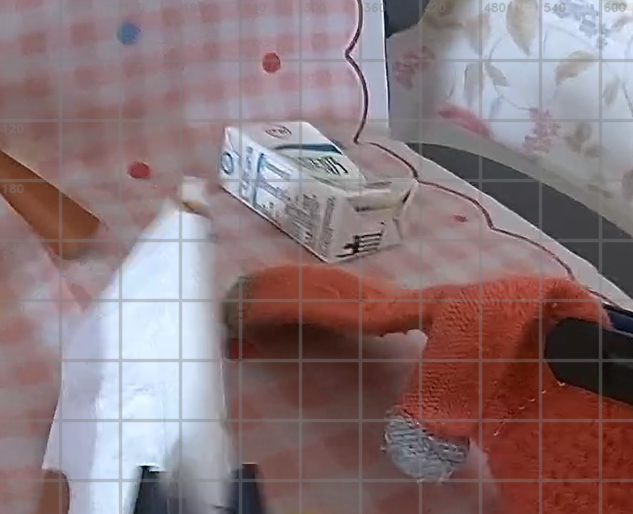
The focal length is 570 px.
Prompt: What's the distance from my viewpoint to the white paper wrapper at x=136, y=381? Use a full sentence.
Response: From where the picture was taken, the white paper wrapper at x=136, y=381 is about 12.9 centimetres away.

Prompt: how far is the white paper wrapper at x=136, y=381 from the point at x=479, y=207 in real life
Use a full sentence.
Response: As the crow flies, the point at x=479, y=207 to the white paper wrapper at x=136, y=381 is 31.6 centimetres.

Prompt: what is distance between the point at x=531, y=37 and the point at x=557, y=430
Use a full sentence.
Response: The actual distance between the point at x=531, y=37 and the point at x=557, y=430 is close to 58.4 centimetres.

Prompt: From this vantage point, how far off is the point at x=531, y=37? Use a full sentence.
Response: The point at x=531, y=37 appears at a camera distance of 61.0 centimetres.

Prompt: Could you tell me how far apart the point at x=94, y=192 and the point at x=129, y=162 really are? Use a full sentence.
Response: As the crow flies, the point at x=94, y=192 to the point at x=129, y=162 is 4.3 centimetres.

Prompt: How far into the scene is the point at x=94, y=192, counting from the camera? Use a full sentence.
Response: From where the picture was taken, the point at x=94, y=192 is about 32.5 centimetres away.

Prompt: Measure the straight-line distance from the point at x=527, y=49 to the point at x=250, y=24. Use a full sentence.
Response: As the crow flies, the point at x=527, y=49 to the point at x=250, y=24 is 39.1 centimetres.

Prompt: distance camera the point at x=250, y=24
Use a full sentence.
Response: The photo places the point at x=250, y=24 at a depth of 37.8 centimetres.

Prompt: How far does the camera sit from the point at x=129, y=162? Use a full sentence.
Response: From the lens, the point at x=129, y=162 is about 35.9 centimetres away.

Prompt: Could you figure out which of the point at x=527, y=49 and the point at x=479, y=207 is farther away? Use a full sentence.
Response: Of the point at x=527, y=49 and the point at x=479, y=207, the one with the larger depth is the point at x=527, y=49.

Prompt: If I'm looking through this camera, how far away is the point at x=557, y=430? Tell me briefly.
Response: The camera depth at the point at x=557, y=430 is 15.2 centimetres.

